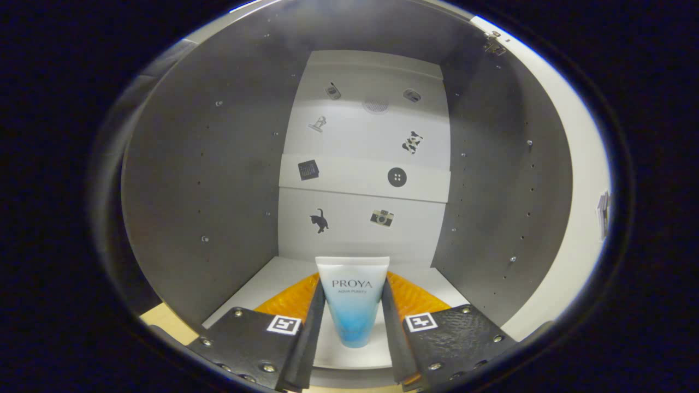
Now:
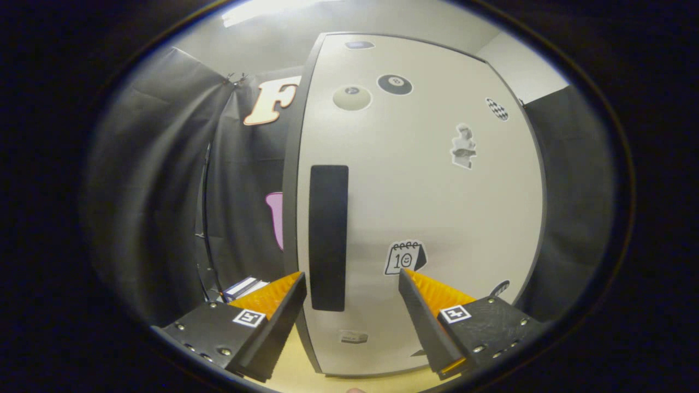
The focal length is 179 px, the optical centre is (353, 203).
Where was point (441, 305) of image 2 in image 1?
on the gripper
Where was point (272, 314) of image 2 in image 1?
on the gripper
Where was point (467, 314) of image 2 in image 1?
on the gripper
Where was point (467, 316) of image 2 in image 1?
on the gripper
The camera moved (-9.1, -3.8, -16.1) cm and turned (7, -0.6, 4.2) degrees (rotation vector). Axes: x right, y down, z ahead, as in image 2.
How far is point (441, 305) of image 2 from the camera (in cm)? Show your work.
Same point in image 1: it moves with the camera, so can't triangulate
Depth by eye ~ 8.2 cm
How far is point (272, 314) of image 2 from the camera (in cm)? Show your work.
Same point in image 1: it moves with the camera, so can't triangulate
Depth by eye ~ 7.4 cm
